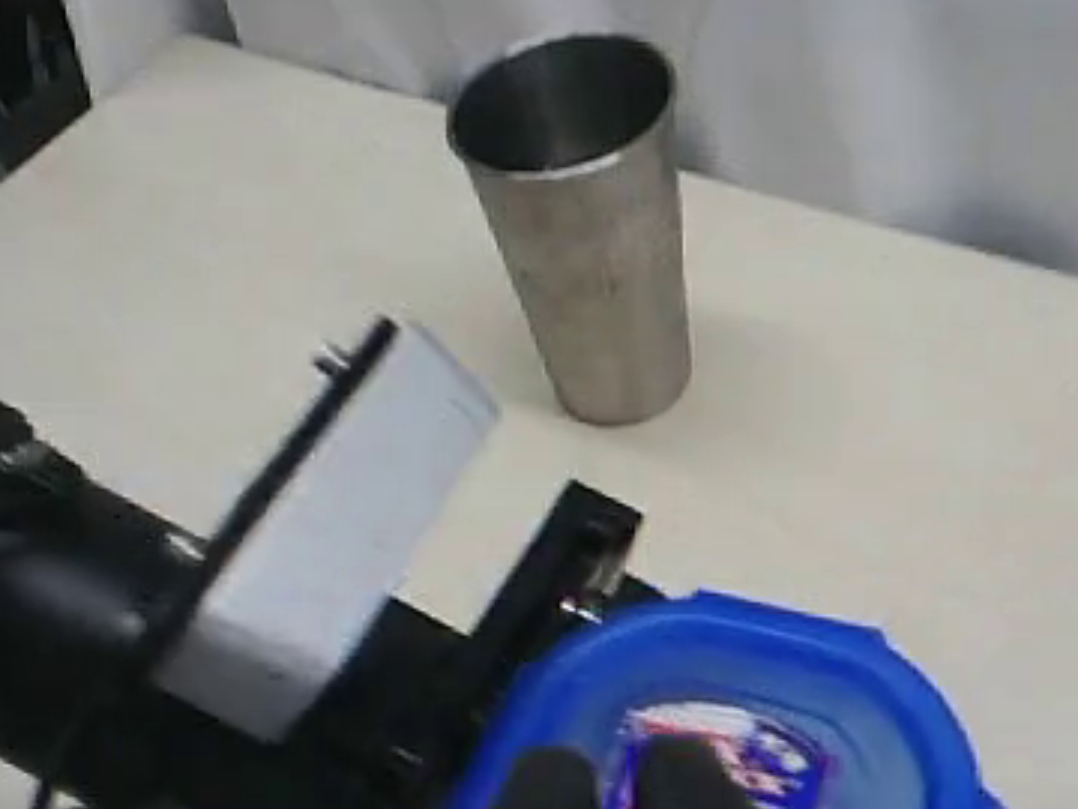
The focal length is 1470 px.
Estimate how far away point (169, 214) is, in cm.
82.9
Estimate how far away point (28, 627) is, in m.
0.29
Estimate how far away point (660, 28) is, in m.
0.72
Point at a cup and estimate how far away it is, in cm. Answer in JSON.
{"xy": [564, 124], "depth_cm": 62.4}
